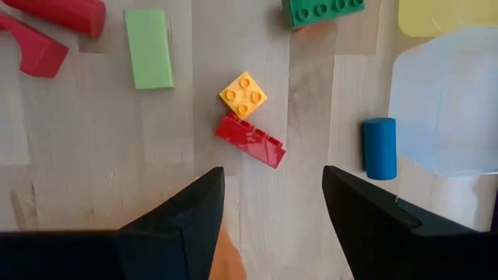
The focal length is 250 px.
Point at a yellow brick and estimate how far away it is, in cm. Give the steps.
Position in the image: (243, 96)
Opposite edges: (231, 82), (255, 108)
Apparent span = sqrt((255 - 231)^2 + (108 - 82)^2) = 35 px
True span: about 3.1 cm
Distance from the camera = focal length * true span / apparent span = 250 * 3.1 / 35 = 22.1 cm
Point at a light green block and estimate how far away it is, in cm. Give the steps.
Position in the image: (145, 20)
Opposite edges: (130, 51), (168, 46)
Apparent span = sqrt((168 - 130)^2 + (51 - 46)^2) = 38 px
True span: about 2.9 cm
Distance from the camera = focal length * true span / apparent span = 250 * 2.9 / 38 = 19.1 cm
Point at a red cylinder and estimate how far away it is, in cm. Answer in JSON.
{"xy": [78, 15], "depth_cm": 18.6}
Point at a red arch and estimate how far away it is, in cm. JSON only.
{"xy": [43, 51], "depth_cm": 18.4}
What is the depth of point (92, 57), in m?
0.215
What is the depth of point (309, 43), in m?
0.249
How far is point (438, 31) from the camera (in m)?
0.273
